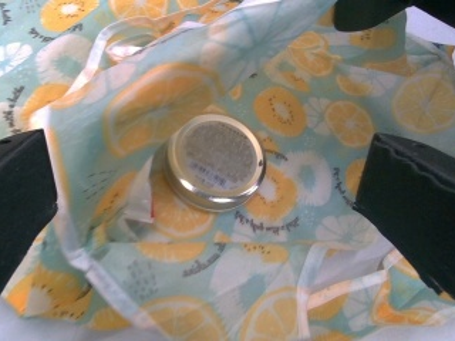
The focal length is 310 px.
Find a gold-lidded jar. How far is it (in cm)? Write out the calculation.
Location: (215, 164)
Edges: (181, 196), (249, 129)
Size in pixels = sqrt((249 - 181)**2 + (196 - 129)**2) = 95 px
Physical size ~ 6.8 cm
Depth = focal length * physical size / size in pixels = 310 * 6.8 / 95 = 22.2 cm
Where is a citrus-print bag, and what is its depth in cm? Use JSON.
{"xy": [282, 91], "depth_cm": 26.9}
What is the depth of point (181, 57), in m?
0.118
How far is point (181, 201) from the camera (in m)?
0.210
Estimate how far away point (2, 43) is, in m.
0.226
